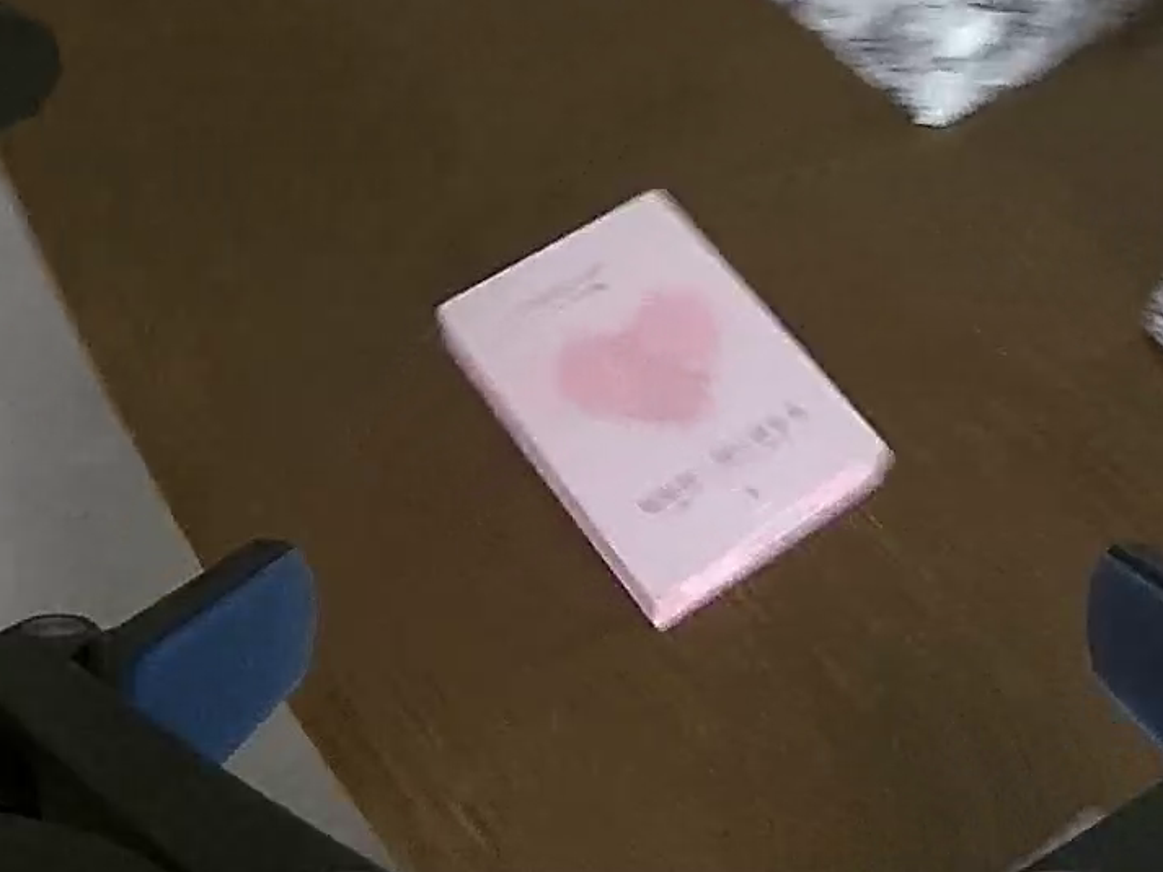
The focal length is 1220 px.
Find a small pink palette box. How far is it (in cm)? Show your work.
Location: (669, 409)
Edges: (549, 480), (770, 313)
Apparent span = sqrt((770 - 549)^2 + (480 - 313)^2) = 277 px
Real span: about 6.5 cm
Distance = focal length * real span / apparent span = 1220 * 6.5 / 277 = 28.6 cm
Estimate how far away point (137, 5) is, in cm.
35.3
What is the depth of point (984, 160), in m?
0.34
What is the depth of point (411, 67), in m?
0.34
